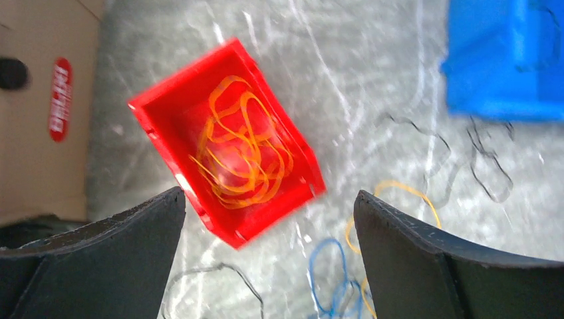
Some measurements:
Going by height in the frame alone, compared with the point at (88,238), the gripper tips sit higher.
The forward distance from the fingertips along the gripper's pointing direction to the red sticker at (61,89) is 0.137 m.
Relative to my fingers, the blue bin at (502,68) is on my right.
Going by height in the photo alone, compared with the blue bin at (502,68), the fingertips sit lower.
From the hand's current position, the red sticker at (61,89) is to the left.
